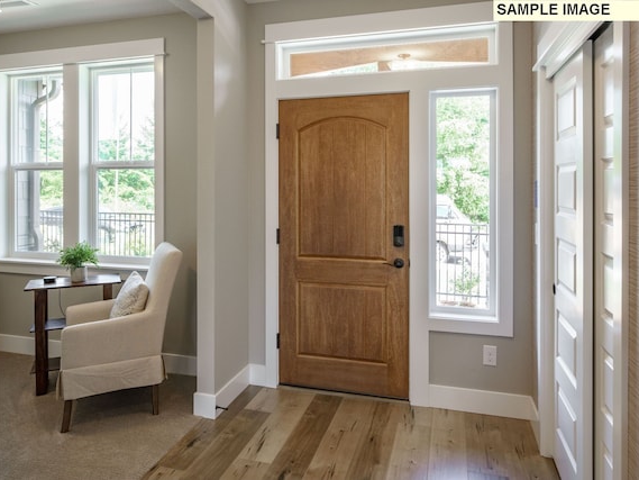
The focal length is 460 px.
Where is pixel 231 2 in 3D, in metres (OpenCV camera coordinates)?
(-0.57, -1.53, 2.98)

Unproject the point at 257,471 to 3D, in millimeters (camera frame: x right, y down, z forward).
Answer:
(-299, 1120, 2234)

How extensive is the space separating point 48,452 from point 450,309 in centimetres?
242

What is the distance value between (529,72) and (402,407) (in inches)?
85.6

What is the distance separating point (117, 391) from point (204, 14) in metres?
2.50

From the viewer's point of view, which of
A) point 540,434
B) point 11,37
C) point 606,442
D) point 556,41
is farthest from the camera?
point 11,37

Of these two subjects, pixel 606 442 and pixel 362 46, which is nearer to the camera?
pixel 606 442

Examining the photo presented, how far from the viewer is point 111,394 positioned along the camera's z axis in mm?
3081

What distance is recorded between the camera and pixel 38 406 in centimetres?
287

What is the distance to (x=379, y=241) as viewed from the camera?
3.05 m

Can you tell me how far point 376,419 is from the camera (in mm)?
2783

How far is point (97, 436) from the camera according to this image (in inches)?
99.1

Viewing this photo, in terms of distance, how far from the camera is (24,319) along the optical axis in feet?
12.7

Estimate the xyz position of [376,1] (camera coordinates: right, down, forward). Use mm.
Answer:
(366, -1525, 2973)

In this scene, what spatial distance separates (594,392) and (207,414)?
205 centimetres

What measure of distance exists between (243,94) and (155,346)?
1763 millimetres

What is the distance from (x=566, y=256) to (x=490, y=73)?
4.15 ft

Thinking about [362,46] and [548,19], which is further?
[362,46]

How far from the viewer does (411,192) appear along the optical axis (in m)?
2.95

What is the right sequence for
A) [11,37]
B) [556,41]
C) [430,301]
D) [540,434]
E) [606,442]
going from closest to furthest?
[606,442] → [556,41] → [540,434] → [430,301] → [11,37]

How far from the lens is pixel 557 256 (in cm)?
231

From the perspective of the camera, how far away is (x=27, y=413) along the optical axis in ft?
9.10

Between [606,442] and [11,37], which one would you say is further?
[11,37]
